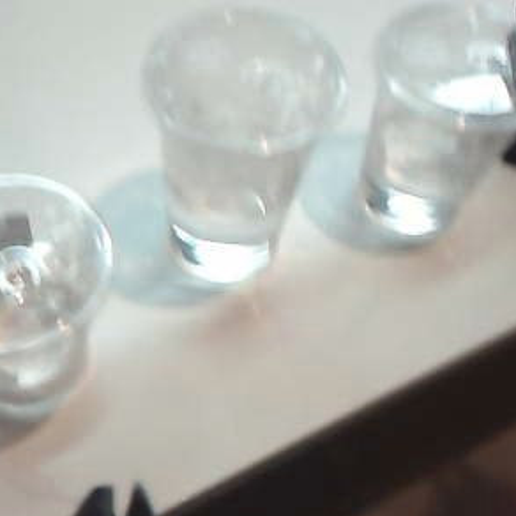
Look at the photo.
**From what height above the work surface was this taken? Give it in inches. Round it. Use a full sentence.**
The camera is 16 inches above the work surface.

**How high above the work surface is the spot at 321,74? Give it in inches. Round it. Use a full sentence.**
Measured up from the work surface, the spot at 321,74 is at 6 inches.

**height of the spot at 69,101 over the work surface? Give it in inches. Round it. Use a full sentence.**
Relative to the work surface, the height of the spot at 69,101 is 0 inches.

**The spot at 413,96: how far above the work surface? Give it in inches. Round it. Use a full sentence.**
Measured up from the work surface, the spot at 413,96 is at 5 inches.

